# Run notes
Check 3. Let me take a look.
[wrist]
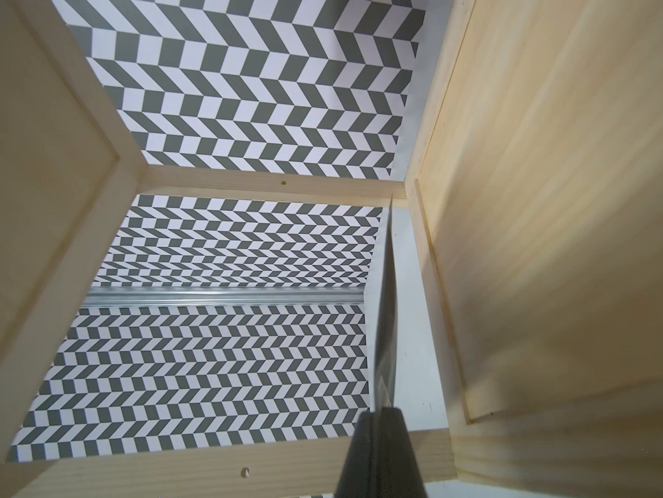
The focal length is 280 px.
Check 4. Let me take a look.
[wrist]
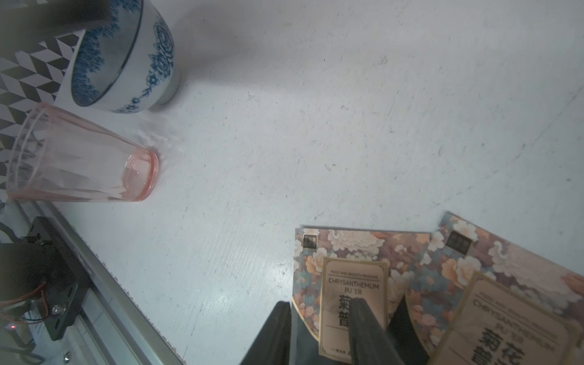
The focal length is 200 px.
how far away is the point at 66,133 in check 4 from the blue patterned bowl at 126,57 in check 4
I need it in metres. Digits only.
0.072
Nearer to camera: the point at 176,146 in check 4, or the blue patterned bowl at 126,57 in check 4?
blue patterned bowl at 126,57 in check 4
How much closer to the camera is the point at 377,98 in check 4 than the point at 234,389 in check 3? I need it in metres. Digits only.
0.458
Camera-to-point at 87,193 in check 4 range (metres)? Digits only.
0.174
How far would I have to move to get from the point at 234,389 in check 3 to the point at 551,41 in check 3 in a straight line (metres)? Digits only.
0.663
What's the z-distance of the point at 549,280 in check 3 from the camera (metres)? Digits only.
0.075
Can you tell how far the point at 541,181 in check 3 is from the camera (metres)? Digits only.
0.079
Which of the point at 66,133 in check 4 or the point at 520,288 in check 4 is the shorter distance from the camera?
point at 520,288 in check 4
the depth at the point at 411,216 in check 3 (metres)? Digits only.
0.193
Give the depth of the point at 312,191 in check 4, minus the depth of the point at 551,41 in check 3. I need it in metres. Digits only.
0.062
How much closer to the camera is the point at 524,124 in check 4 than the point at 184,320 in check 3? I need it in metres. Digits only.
0.570
